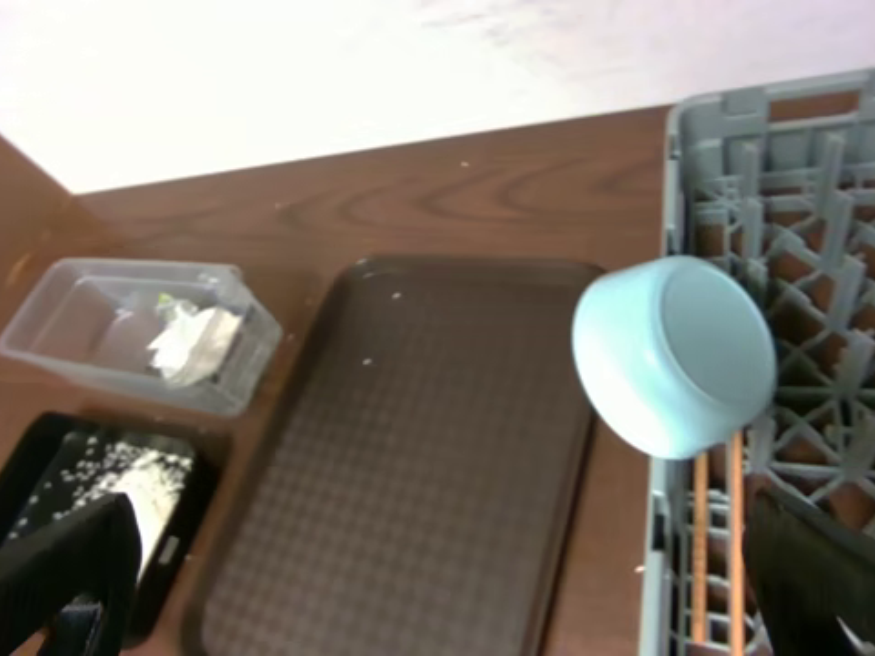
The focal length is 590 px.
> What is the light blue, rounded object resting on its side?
It appears to be a bowl.
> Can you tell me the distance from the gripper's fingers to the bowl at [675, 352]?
Roughly 0.236 m.
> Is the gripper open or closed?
The gripper is open.
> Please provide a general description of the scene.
Several containers rest on a brown wood-grain surface beside a pale wall or backdrop. A large dark tray lies in the middle, with a clear plastic container and a smaller black container holding pale material to its left. On the right, a light blue bowl is tipped against a grey rack in which two thin wooden sticks are visible.
